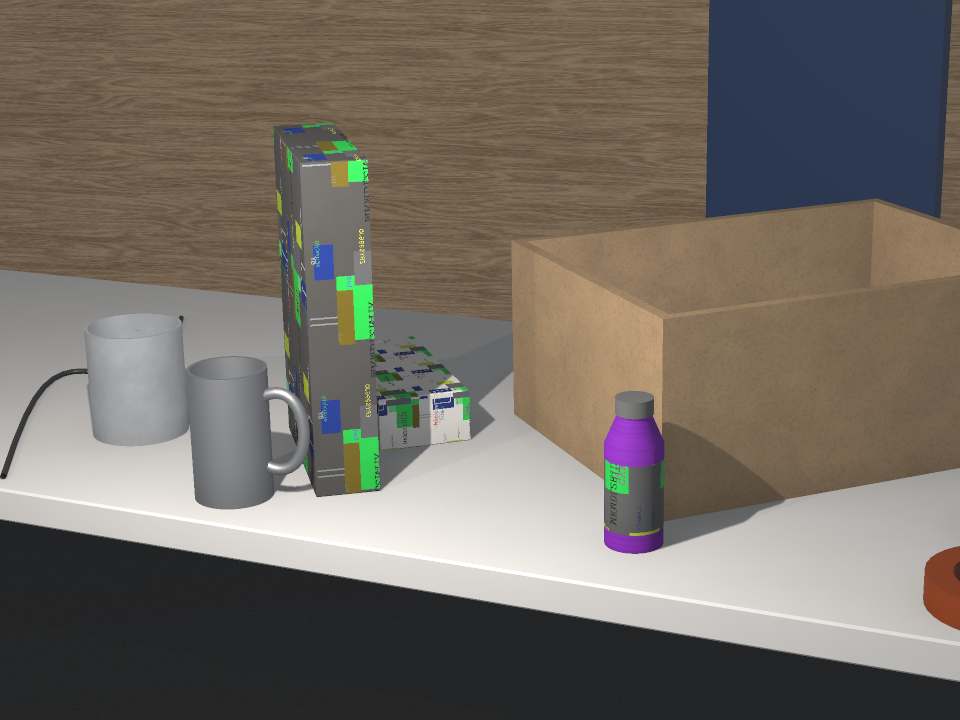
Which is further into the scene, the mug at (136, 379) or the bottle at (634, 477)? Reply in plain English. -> The mug sits farther back.
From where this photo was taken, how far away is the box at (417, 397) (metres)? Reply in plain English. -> It's roughly 1.63 m from the lens.
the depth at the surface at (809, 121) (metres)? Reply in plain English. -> It's roughly 3.73 m from the lens.
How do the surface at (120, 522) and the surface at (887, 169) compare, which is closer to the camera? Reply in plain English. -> The surface at (120, 522) is closer.
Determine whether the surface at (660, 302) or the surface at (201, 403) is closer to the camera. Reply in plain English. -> The surface at (201, 403) is nearer the lens.
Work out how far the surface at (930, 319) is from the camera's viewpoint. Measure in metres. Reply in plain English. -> 1.51 m.
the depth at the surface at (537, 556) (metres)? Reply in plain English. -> About 1.40 m.
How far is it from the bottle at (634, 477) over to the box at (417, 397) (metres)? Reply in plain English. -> It's about 0.31 m.
